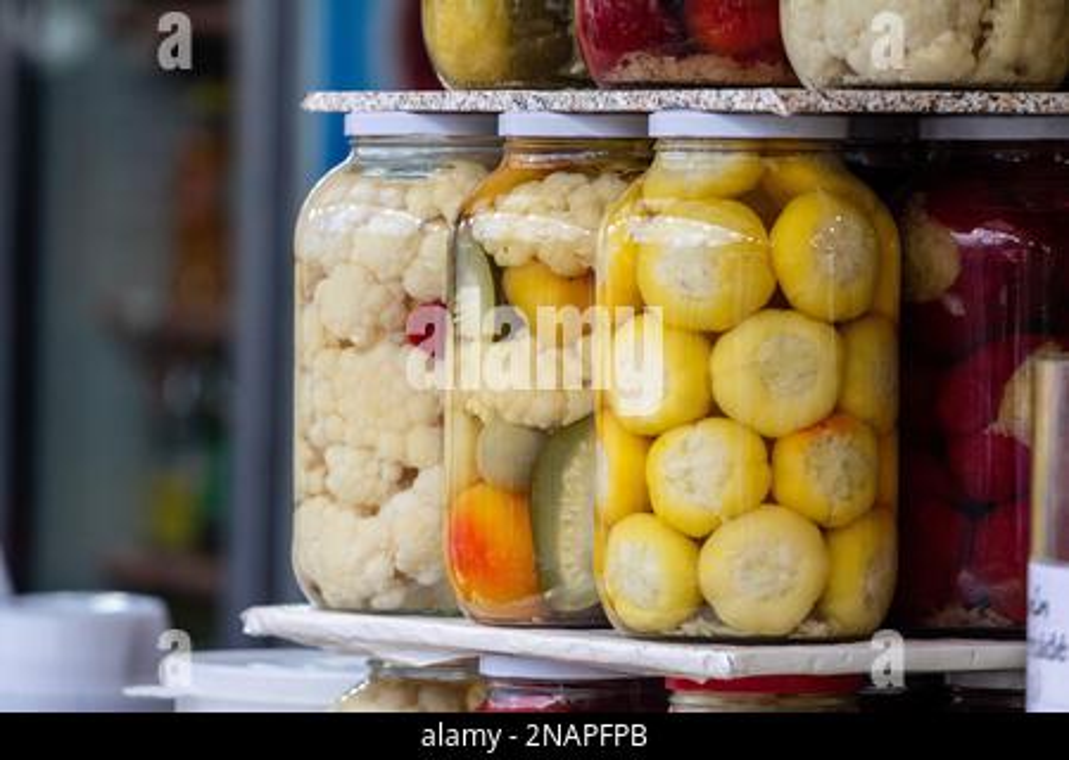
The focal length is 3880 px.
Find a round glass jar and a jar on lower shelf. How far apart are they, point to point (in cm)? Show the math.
Round glass jar: pixel (749, 388), depth: about 187.5 cm
Jar on lower shelf: pixel (768, 694), depth: about 190.6 cm
Difference across the image: about 15.1 cm
Depth difference = 190.6 - 187.5 = 3.1 cm
Straight-line distance = sqrt(difference across the image^2 + depth difference^2) = sqrt(15.1^2 + 3.1^2) = 15.4 cm
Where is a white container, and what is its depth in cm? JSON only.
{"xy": [257, 680], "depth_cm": 215.1}
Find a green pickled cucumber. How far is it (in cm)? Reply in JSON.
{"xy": [566, 518], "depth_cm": 197.7}
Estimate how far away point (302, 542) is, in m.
2.086
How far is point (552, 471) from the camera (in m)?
1.975
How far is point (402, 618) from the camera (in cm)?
202.8
